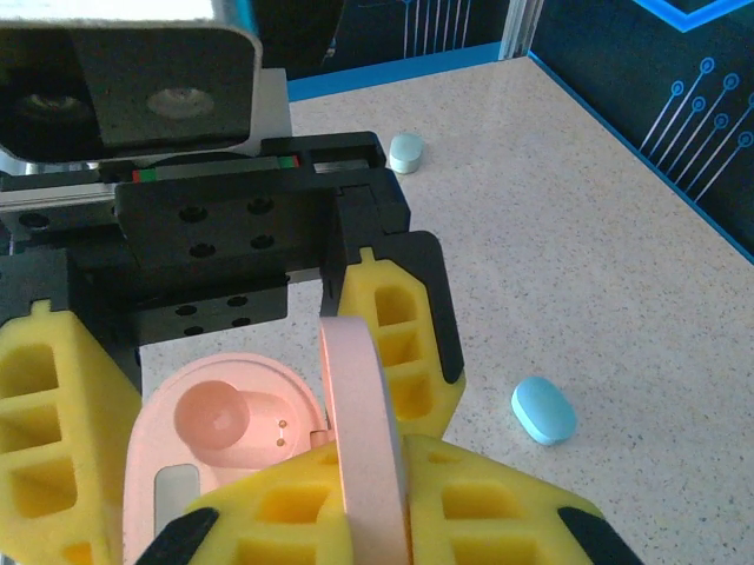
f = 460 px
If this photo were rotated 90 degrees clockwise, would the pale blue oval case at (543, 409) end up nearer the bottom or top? bottom
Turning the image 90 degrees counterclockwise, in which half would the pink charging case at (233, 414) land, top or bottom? bottom
